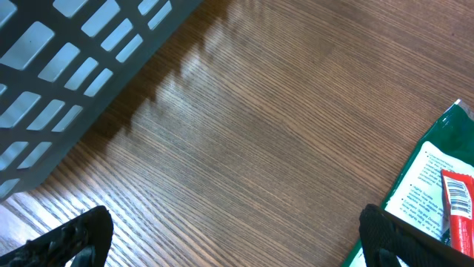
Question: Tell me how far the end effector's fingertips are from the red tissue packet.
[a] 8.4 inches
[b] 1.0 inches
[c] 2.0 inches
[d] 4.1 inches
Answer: a

